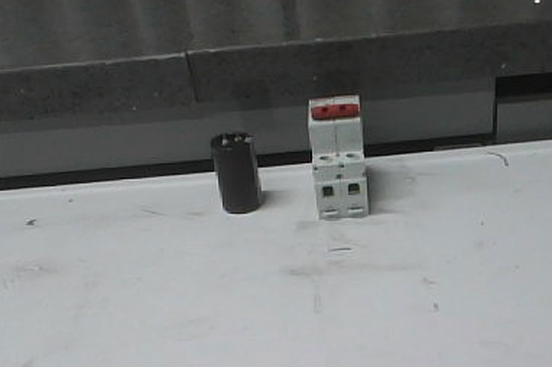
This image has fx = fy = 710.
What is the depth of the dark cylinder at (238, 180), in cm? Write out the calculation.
Physical size ≈ 5.6 cm
Edges: (230, 133), (244, 213)
Size in the image = √((244 − 230)² + (213 − 133)²) = 81 px
Depth = focal length × physical size / size in the image = 710 × 5.6 / 81 = 49.1 cm
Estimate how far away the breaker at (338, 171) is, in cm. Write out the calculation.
Physical size ≈ 8.0 cm
Edges: (332, 98), (343, 217)
Size in the image = √((343 − 332)² + (217 − 98)²) = 120 px
Depth = focal length × physical size / size in the image = 710 × 8.0 / 120 = 47.3 cm
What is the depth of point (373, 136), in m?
0.57
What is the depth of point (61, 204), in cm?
54.5
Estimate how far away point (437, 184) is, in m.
0.52
